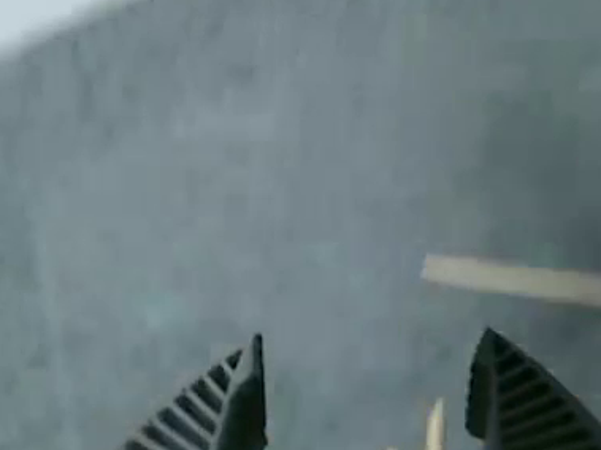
Input: Work out how far the surface at x=97, y=238 is from the camera's viewpoint.
Output: 15 inches
Input: Tell which is farther away: the surface at x=83, y=268 or the surface at x=489, y=281.
Output: the surface at x=83, y=268
Input: Estimate how far the surface at x=489, y=281 lies from the surface at x=417, y=360 in the physical scene.
Output: 2 inches
Input: What's the depth of the surface at x=218, y=350 in this frame?
Output: 13 inches
